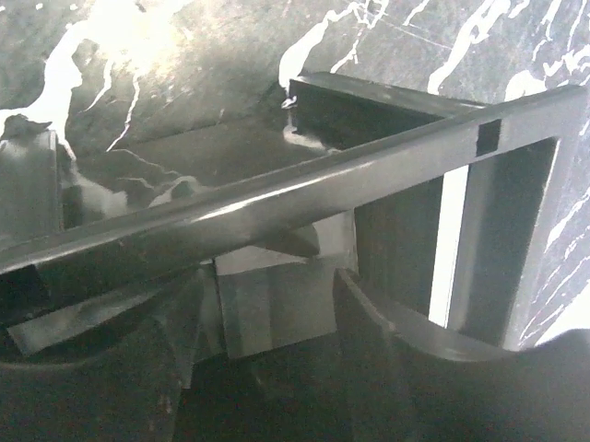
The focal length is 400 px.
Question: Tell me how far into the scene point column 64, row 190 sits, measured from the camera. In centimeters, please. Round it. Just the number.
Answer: 10

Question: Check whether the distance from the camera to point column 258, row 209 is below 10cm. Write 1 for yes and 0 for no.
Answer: 1

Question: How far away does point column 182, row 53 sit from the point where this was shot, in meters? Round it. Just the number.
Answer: 0.12

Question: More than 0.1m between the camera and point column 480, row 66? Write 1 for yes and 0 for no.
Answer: 1

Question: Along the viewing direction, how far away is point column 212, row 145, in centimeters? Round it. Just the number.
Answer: 12

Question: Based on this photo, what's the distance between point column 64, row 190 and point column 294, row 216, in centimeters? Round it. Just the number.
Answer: 6

